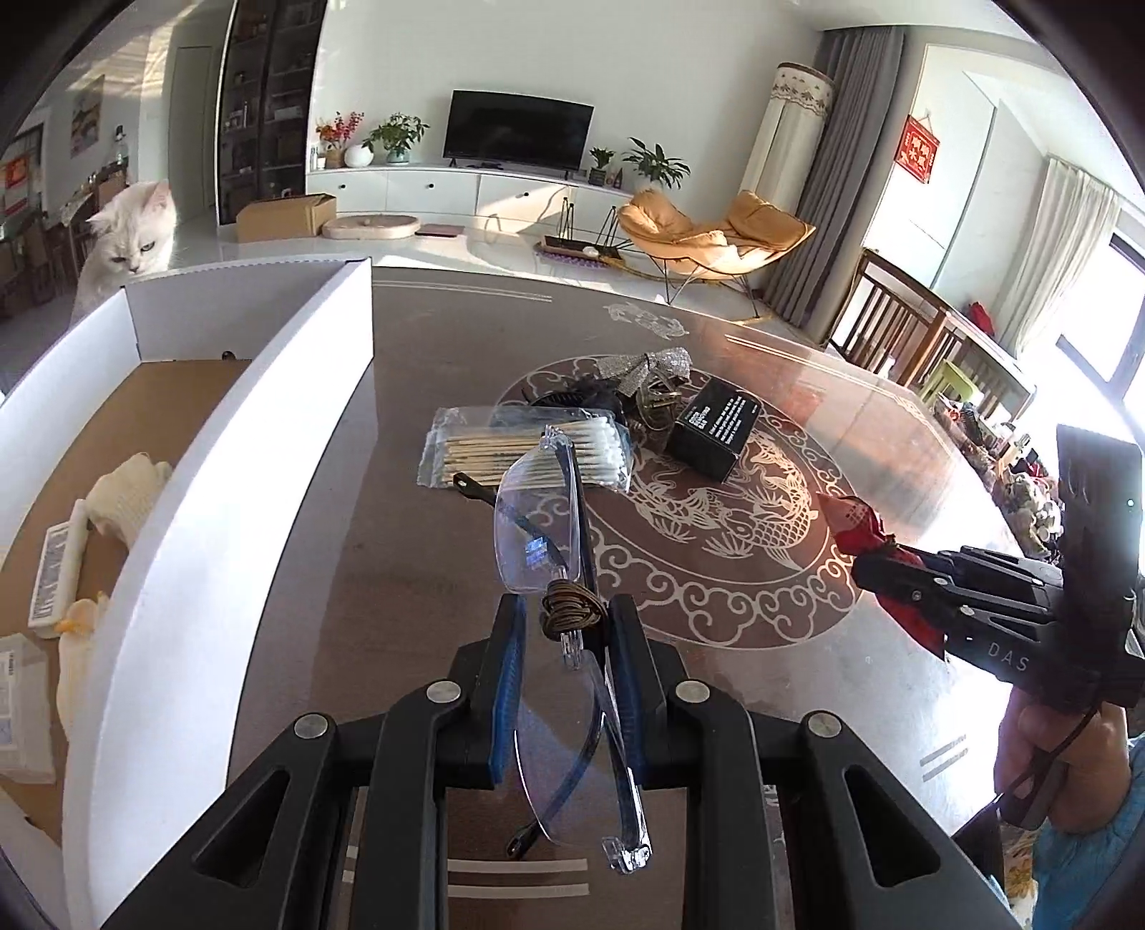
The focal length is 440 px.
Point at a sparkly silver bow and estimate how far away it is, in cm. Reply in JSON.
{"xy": [670, 363], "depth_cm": 38.0}
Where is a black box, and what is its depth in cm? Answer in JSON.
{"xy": [709, 434], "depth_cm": 34.1}
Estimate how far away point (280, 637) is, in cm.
20.6
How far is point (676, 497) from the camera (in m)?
0.345
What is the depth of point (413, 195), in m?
2.241
